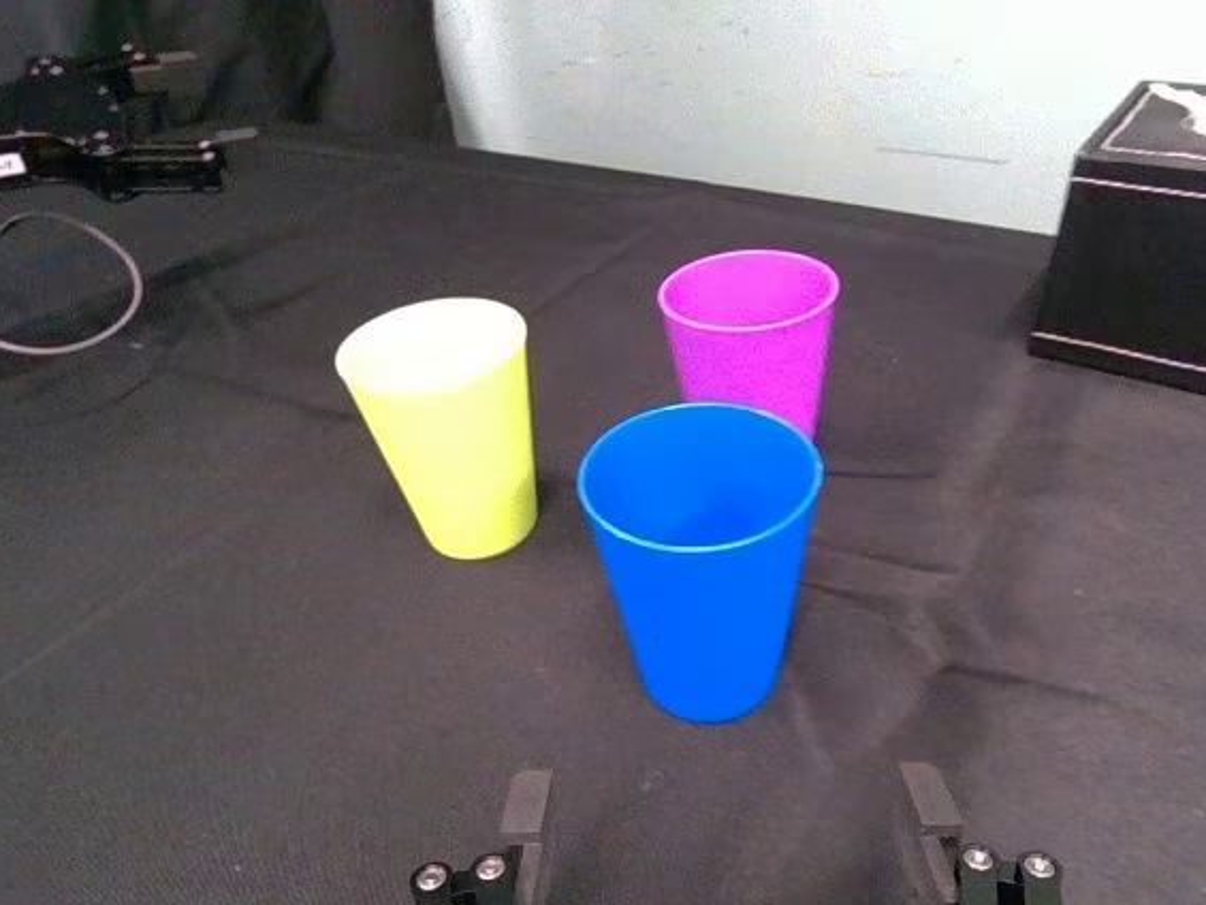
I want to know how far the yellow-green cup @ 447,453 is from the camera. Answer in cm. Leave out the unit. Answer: 28.1
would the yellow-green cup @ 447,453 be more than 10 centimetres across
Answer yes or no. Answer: No.
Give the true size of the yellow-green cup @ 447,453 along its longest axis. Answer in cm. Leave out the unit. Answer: 9.5
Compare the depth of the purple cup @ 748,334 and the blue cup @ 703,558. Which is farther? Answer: purple cup
